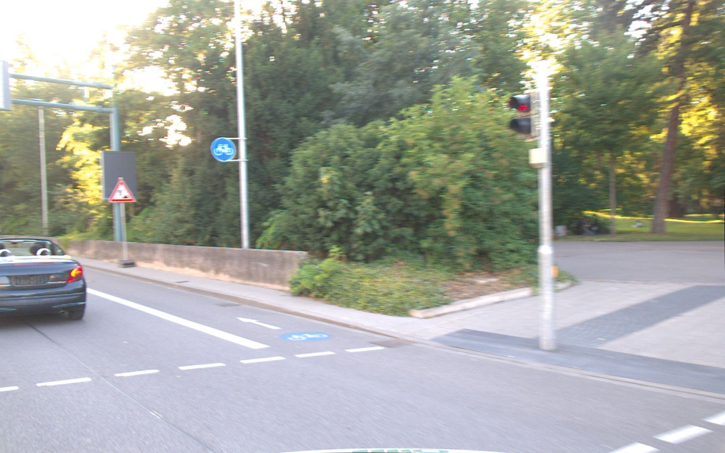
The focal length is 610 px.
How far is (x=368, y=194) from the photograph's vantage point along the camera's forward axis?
11933 millimetres

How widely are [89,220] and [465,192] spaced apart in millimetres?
27301

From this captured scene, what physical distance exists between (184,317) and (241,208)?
6.54m

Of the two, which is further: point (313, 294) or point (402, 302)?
point (313, 294)

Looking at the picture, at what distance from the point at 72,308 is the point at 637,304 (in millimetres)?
9516

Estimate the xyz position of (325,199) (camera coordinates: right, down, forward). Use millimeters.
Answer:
(-893, -456, 12728)

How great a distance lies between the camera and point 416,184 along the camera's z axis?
41.2 ft

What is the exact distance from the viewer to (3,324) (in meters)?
10.4

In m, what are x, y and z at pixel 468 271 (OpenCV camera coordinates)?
(2.14, 0.98, 13.06)

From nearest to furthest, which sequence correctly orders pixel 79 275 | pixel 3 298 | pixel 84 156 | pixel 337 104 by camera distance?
pixel 3 298 → pixel 79 275 → pixel 337 104 → pixel 84 156

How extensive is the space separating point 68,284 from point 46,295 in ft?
1.22

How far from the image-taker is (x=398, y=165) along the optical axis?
13.2 m

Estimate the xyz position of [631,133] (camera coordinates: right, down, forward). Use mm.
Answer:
(12032, -3892, 27874)

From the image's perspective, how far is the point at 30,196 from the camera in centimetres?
4881

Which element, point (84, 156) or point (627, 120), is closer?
point (627, 120)

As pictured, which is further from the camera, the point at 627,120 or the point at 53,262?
the point at 627,120

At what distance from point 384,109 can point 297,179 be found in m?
4.05

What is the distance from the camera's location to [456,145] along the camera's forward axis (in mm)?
13322

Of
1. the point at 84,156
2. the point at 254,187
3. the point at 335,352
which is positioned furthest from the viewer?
the point at 84,156

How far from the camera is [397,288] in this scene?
420 inches

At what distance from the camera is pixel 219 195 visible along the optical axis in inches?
769

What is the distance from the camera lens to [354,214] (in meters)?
12.8

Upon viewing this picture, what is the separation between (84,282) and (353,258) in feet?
18.2
